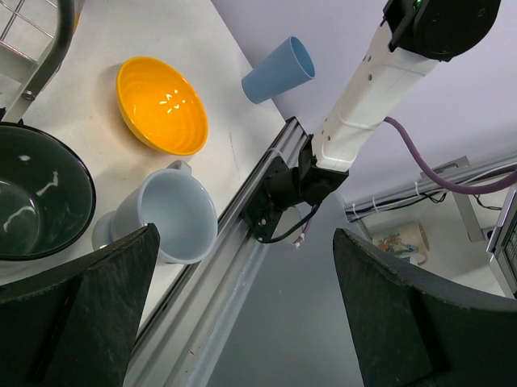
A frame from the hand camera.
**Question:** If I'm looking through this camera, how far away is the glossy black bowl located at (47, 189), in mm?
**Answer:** 246 millimeters from the camera.

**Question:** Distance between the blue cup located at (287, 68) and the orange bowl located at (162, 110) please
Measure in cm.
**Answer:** 26.5 centimeters

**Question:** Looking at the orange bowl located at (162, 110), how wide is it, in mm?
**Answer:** Roughly 124 millimeters.

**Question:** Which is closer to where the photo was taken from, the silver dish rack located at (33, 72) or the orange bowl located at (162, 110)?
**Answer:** The silver dish rack sits closer.

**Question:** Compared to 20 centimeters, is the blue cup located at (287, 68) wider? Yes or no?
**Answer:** No.

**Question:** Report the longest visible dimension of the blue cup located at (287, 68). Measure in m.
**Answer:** About 0.143 meters.

